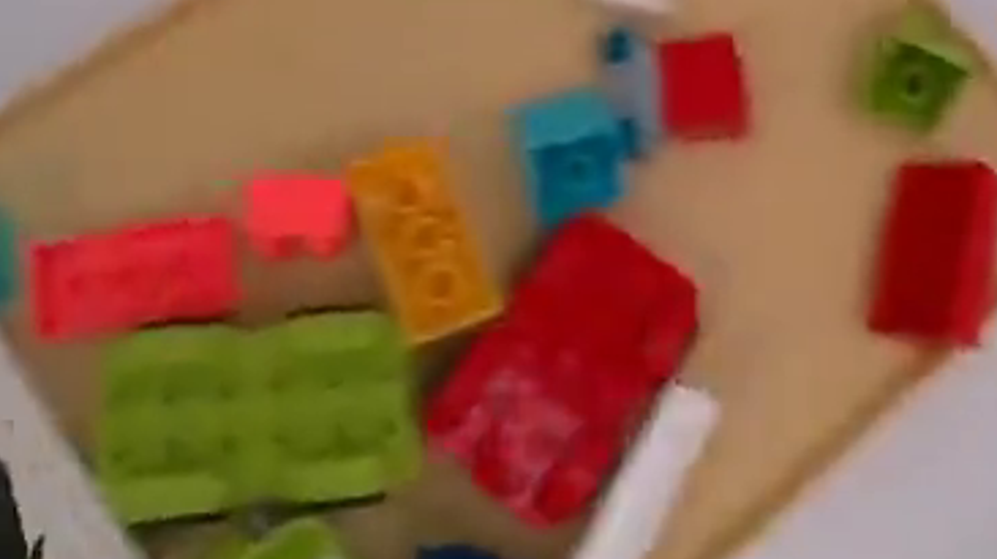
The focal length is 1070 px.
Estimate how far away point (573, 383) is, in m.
0.340
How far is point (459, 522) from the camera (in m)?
0.350
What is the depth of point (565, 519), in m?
0.349
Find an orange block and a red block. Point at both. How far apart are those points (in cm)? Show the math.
Orange block: pixel (434, 265), depth ≈ 34.8 cm
Red block: pixel (941, 224), depth ≈ 37.2 cm
Gap across the image ≈ 17.5 cm
Depth gap = 37.2 - 34.8 = 2.4 cm
Distance = √(gap across the image² + depth gap²) = √(17.5² + 2.4²) = 17.7 cm
